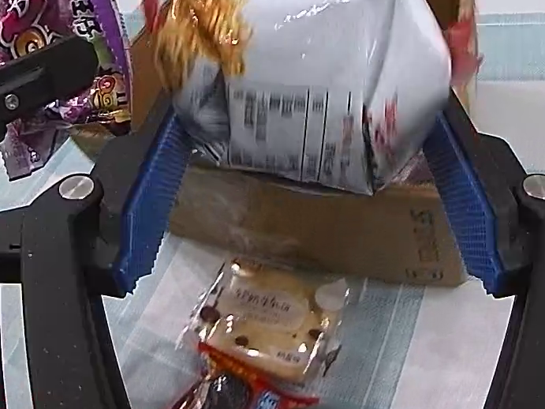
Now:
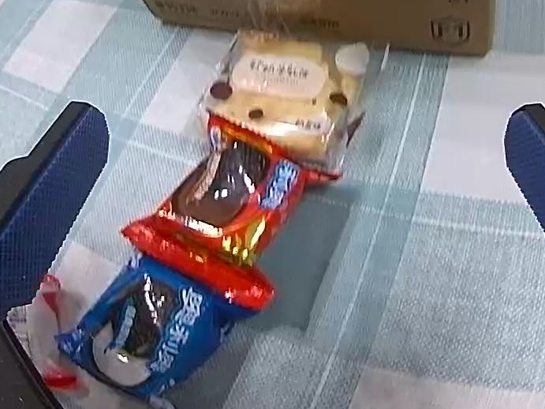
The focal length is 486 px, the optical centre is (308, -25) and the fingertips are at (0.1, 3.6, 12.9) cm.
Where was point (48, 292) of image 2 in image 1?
out of view
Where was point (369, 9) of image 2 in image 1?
[347, 257]
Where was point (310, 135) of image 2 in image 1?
[290, 366]
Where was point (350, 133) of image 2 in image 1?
[327, 362]
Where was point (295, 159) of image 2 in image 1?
[276, 388]
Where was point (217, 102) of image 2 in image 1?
[206, 324]
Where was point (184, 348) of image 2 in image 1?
out of view
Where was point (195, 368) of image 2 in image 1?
out of view
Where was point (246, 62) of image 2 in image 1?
[232, 291]
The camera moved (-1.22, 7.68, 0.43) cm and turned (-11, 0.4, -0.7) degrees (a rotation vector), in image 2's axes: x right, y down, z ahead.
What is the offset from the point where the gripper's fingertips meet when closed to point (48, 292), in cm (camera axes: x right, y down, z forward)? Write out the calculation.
In image 1: out of view, so can't triangulate
Estimated depth ≈ 16.7 cm
Right of the camera ≈ -12.2 cm
Down from the camera ≈ 14.8 cm
Offset = (right, down, depth) - fingertips = (-12.2, 14.8, 16.7) - (0.1, 3.6, 12.9) = (-12.3, 11.2, 3.8) cm
Between the fingers? no
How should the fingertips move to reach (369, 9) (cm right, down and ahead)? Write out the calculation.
In image 1: (347, 257)
Lens distortion: too large to triangulate
Estimated depth ≈ 21.7 cm
Right of the camera = (x - centre x) × depth / focal length = (369 - 308) × 21.7 / 486 = 2.7 cm
Down from the camera = (y - centre y) × depth / focal length = (9 - (-25)) × 21.7 / 486 = 1.5 cm
Offset = (right, down, depth) - fingertips = (2.7, 1.5, 21.7) - (0.1, 3.6, 12.9) = (2.6, -2.1, 8.8) cm
Between the fingers? no
